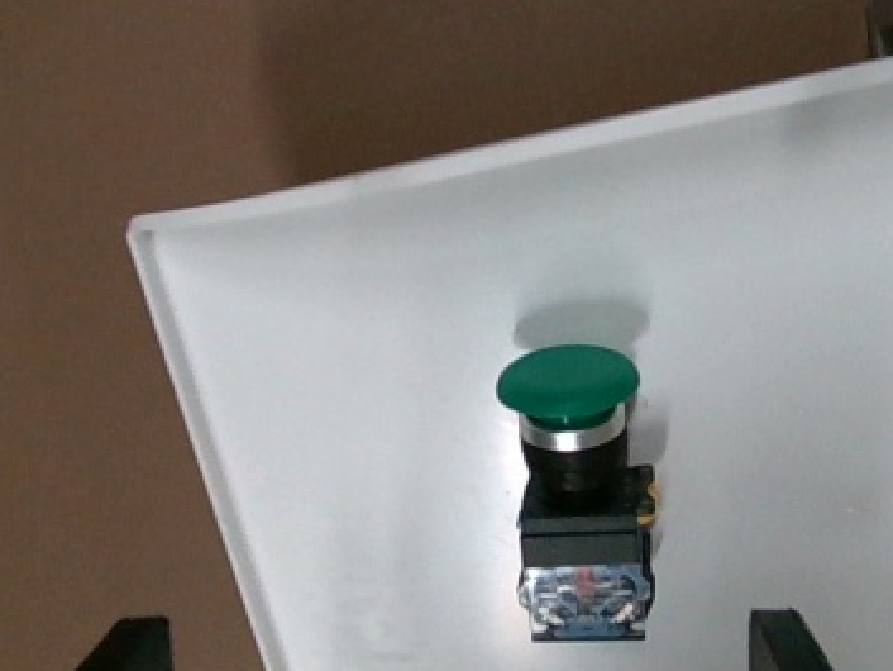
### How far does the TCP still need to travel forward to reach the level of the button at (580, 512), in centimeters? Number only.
10.4

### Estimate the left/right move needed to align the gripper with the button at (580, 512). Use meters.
0.027 right

